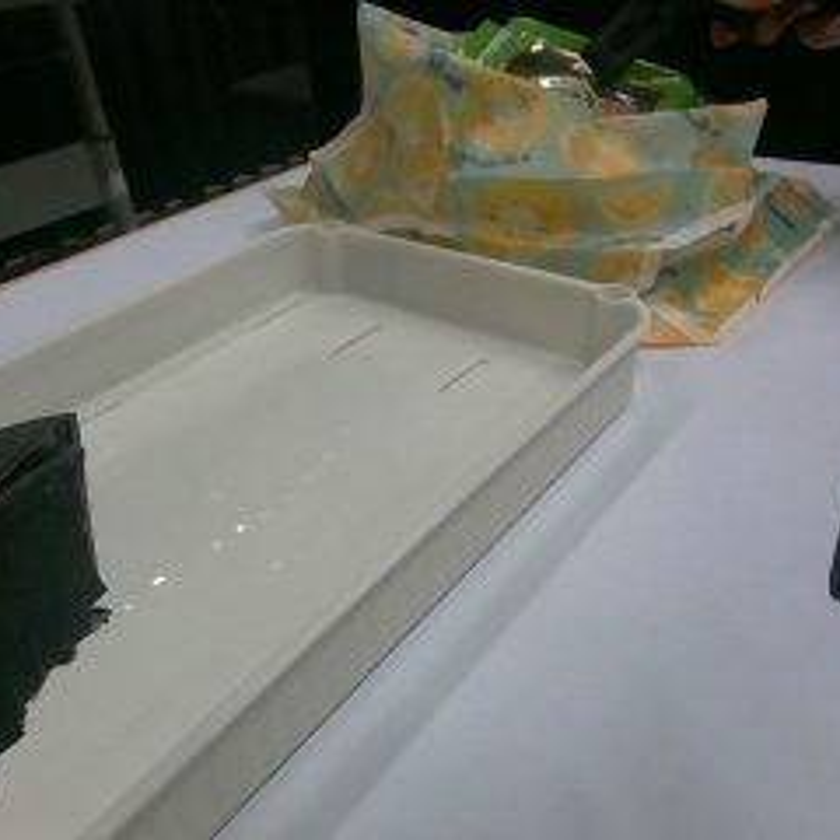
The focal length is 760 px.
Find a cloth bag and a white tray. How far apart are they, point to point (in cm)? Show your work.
Cloth bag: at (477, 166), depth ≈ 34.8 cm
White tray: at (344, 397), depth ≈ 33.3 cm
Gap in the image plane ≈ 12.2 cm
Depth gap = 34.8 − 33.3 = 1.5 cm
Straight-line distance = √(gap in the image plane² + depth gap²) = √(12.2² + 1.5²) = 12.3 cm
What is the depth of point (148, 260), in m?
0.484
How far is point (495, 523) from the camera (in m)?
0.247
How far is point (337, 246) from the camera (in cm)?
40.4
